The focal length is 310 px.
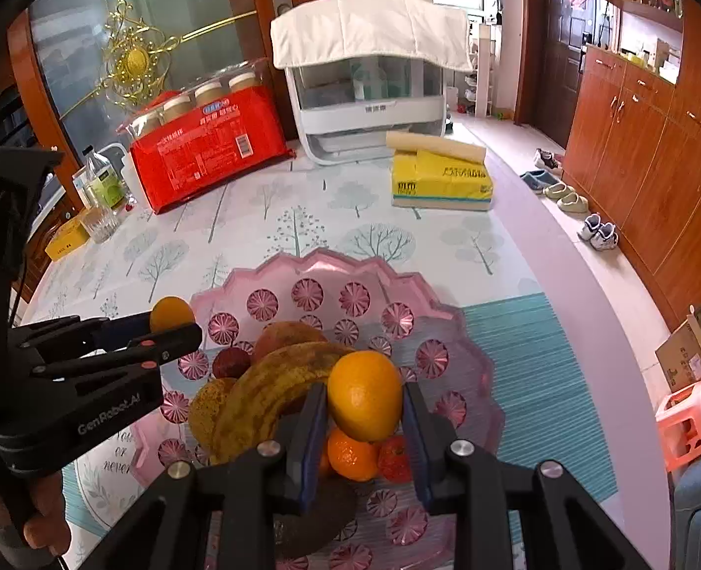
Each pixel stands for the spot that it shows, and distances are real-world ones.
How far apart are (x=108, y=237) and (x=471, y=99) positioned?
3216mm

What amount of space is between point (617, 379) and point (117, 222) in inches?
35.96

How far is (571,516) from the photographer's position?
1.70 inches

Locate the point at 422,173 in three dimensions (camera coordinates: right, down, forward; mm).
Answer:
(92, -147, 369)

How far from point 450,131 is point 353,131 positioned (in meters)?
0.246

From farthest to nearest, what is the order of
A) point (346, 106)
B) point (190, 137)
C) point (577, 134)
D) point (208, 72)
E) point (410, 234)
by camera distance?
point (577, 134) > point (208, 72) > point (190, 137) > point (346, 106) > point (410, 234)

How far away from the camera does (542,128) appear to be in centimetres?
230.0

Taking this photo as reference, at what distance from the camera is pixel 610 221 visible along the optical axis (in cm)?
129.3

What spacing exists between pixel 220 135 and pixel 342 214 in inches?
11.55

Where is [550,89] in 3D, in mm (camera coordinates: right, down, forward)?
(1833, -1917, 1951)

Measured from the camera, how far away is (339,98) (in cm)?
41.4

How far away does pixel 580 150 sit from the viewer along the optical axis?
55.67 inches

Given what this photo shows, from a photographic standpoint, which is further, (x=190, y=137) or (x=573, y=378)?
(x=190, y=137)

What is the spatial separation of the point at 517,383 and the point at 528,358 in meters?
0.030

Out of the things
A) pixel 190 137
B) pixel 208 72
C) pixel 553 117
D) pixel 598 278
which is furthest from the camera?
pixel 553 117

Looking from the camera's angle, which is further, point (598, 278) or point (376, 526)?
point (598, 278)

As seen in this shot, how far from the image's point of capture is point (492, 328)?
0.272 m

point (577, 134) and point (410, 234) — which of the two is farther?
point (577, 134)

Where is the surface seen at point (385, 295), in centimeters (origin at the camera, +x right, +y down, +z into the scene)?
(2.9, 0.9, 24.9)

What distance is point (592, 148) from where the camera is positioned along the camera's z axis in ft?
4.234

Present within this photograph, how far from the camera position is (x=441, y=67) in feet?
1.236

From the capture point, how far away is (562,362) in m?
0.236

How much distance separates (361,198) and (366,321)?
9.33 inches
